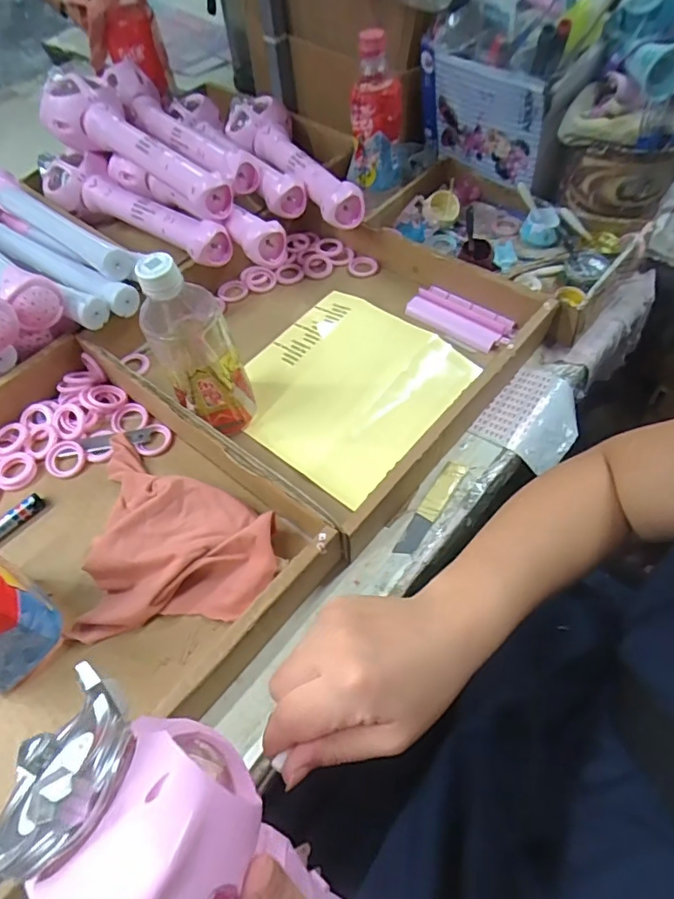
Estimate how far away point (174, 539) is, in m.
0.431
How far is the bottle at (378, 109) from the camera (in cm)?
63.3
